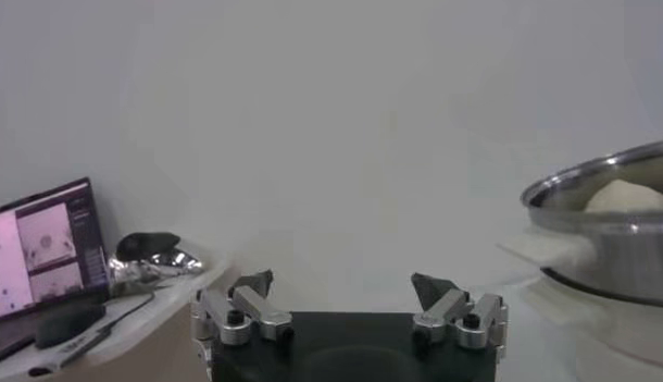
Question: Let me know the depth of the side table at 154,309.
a. 537 mm
b. 342 mm
c. 218 mm
Answer: a

Question: Compare the laptop at 35,261 with the steamer at 611,222: which one is closer to the camera?
a. the steamer
b. the laptop
Answer: a

Question: In this picture, how far from the camera is the spot at 608,328?
a. 120 mm
b. 306 mm
c. 191 mm
d. 75 mm
Answer: b

Question: Distance from camera to the spot at 20,300: does it exceed 2000 mm?
a. No
b. Yes
Answer: a

Question: Less than 700 mm between the lens and the spot at 602,239?
a. No
b. Yes
Answer: b

Question: The spot at 651,293 and the spot at 1,101: which one is nearer to the camera?
a. the spot at 1,101
b. the spot at 651,293
Answer: b

Question: What's the z-distance of the spot at 196,153 from the camera?
a. 1357 mm
b. 758 mm
c. 4348 mm
d. 2429 mm
Answer: b

